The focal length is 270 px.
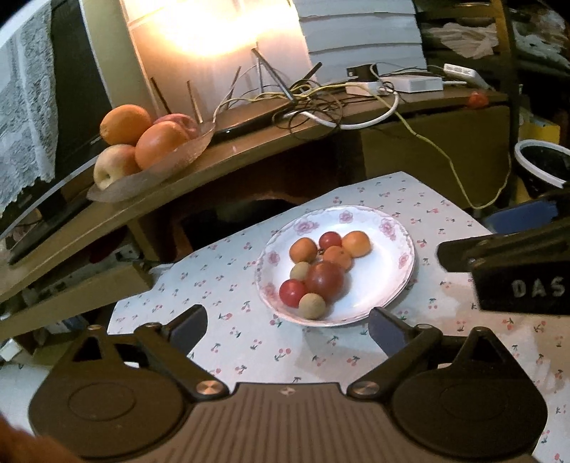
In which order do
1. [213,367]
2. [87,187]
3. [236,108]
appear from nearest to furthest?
[213,367] → [236,108] → [87,187]

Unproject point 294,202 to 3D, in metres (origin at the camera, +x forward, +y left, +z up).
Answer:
(0.470, -0.013, 0.079)

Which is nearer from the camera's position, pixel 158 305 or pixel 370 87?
pixel 158 305

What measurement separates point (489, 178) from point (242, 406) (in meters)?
0.69

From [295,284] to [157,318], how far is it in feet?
0.71

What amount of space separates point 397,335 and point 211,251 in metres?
0.37

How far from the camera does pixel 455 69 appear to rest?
47.2 cm

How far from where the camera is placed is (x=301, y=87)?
1.713 feet

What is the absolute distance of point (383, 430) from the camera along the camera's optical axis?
4.3 cm

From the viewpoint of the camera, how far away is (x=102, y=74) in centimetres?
37.5

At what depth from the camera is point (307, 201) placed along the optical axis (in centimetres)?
48.4

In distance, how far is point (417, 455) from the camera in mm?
34

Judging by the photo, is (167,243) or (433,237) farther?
(167,243)

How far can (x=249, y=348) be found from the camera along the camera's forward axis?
0.28 m

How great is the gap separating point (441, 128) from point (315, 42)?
42.5 centimetres

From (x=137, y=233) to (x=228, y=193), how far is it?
18.3 centimetres

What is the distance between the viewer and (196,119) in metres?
0.57

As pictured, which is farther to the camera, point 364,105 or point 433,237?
point 364,105

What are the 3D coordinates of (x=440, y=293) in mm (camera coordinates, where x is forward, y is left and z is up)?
(248, -166, -50)

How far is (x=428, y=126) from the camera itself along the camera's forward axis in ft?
1.34

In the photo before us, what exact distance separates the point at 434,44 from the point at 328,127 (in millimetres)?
634

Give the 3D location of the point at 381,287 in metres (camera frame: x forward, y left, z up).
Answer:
(0.274, -0.104, -0.044)

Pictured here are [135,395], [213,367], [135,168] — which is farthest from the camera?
[135,168]
